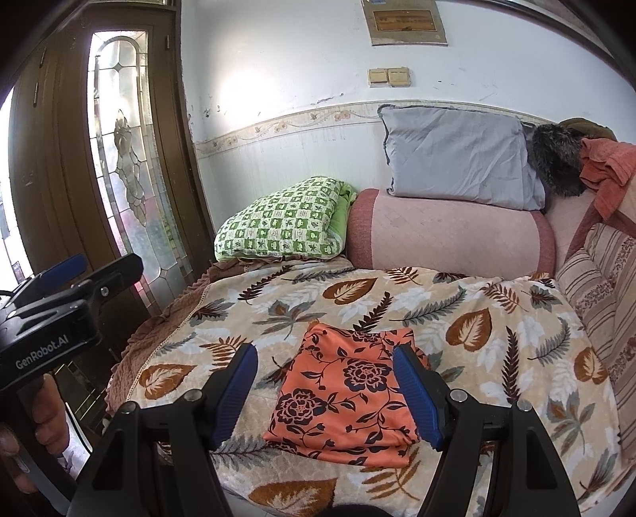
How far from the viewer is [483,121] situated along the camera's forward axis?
24.47 inches

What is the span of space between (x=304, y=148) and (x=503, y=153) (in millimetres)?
851

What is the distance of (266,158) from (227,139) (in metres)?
0.275

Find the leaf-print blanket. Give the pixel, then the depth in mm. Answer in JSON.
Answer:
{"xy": [497, 318], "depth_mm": 520}

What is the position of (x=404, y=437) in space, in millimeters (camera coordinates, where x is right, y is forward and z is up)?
(122, 299, -232)

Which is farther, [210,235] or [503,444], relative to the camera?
[210,235]

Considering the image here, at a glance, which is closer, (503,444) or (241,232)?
(503,444)

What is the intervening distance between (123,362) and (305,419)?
0.566 m

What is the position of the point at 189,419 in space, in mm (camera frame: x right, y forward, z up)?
(-49, 70, -51)

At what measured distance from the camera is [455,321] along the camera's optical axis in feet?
1.795

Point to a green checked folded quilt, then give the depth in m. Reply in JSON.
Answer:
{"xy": [286, 223], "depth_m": 0.834}

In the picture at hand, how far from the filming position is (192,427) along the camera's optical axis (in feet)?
0.219

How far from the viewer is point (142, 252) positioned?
945 mm

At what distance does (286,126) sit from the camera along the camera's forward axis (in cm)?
98.5

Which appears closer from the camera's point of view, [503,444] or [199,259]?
[503,444]

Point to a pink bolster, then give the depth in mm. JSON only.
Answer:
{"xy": [449, 239], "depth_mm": 728}

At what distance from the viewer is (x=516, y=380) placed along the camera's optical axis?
1.186 feet

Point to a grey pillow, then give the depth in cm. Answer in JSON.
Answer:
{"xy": [457, 159], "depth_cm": 71.2}

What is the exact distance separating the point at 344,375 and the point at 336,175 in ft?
2.936

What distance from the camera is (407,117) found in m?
0.730

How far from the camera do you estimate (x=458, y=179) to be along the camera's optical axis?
0.734 metres
